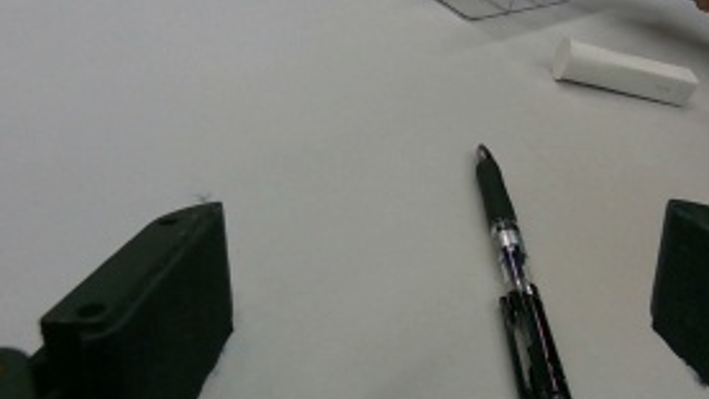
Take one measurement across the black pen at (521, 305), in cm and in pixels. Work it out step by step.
True span: about 1.5 cm
Edges: (501, 312), (540, 300)
Apparent span = sqrt((540 - 501)^2 + (312 - 300)^2) = 41 px
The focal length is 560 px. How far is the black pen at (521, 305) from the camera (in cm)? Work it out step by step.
Depth = focal length * true span / apparent span = 560 * 1.5 / 41 = 20.5 cm
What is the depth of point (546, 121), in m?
0.318
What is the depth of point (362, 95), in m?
0.297
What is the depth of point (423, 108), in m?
0.300
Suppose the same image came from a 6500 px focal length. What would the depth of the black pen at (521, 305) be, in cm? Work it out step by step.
Depth = focal length * true span / apparent span = 6500 * 1.5 / 41 = 237.8 cm
